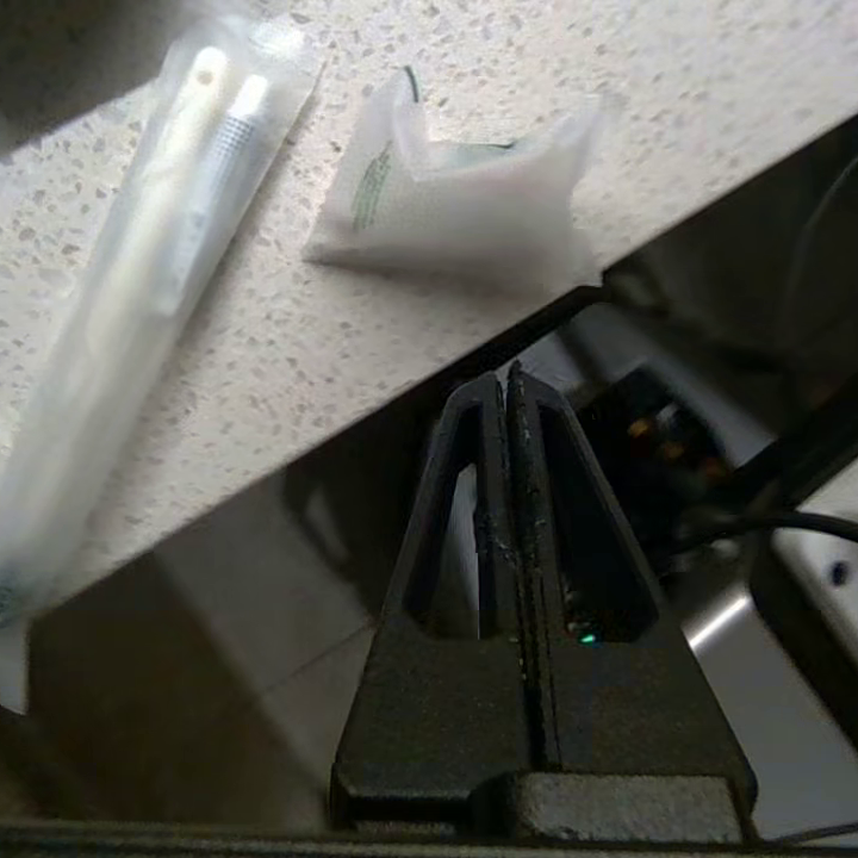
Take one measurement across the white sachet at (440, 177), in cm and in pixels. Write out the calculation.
Physical size ≈ 7.5 cm
Endpoints: (342, 163), (572, 197)
Size in the image = √((572 - 342)² + (197 - 163)²) = 232 px
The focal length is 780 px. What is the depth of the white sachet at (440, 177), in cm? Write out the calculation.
Depth = focal length × physical size / size in the image = 780 × 7.5 / 232 = 25.2 cm
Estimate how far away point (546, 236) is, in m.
0.26
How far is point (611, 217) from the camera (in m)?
0.26
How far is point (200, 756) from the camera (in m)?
1.07
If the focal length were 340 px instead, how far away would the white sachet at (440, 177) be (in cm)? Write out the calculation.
Depth = focal length × physical size / size in the image = 340 × 7.5 / 232 = 11.0 cm
